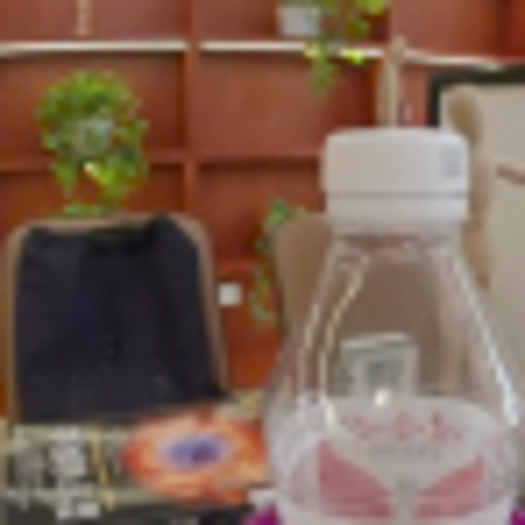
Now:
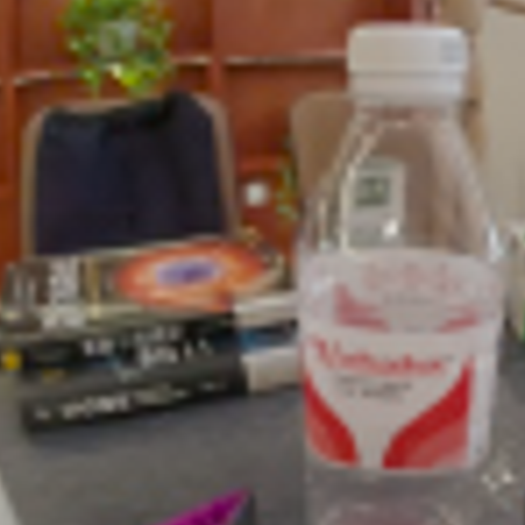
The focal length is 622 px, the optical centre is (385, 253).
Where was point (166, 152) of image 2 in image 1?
[150, 280]
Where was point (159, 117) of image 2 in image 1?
[142, 243]
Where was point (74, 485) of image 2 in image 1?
out of view
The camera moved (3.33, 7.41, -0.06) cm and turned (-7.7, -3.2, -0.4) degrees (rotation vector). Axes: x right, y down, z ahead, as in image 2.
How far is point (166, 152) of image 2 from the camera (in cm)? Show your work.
In image 1: (150, 280)
Lens distortion: too large to triangulate
Depth ≈ 93.5 cm
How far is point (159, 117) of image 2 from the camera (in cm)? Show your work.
In image 1: (142, 243)
Lens distortion: too large to triangulate
Depth ≈ 94.1 cm
